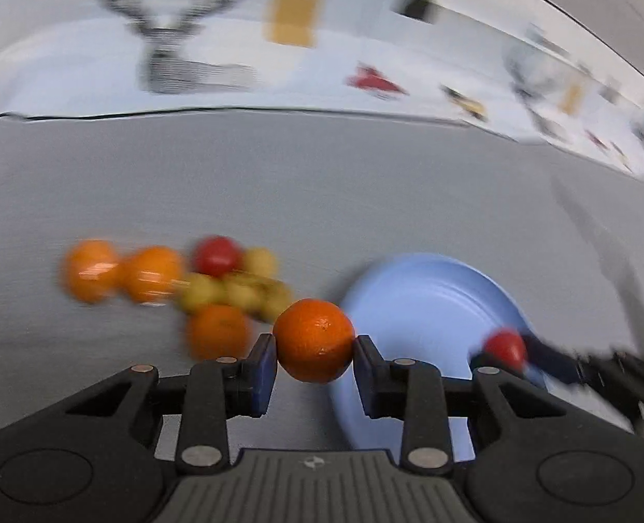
Q: How far off is the spot at pixel x=92, y=55 from whoever took this picture? Tell me briefly.
A: 309 millimeters or so.
Q: Looking at this photo, is the spot at pixel x=167, y=227 or the spot at pixel x=264, y=73 farther from where the picture was taken? Tell me briefly.
A: It would be the spot at pixel x=264, y=73.
Q: Compute the depth of the spot at pixel x=363, y=290 in camera coordinates. Tell me briefly.
A: Approximately 267 millimeters.
Q: How far from the camera would you say the spot at pixel x=400, y=75 is? Tell me briefly.
A: 469 millimeters.
Q: Where along the depth axis is the spot at pixel x=577, y=260, counting from the camera? Tell me briefly.
A: Somewhere near 424 millimeters.
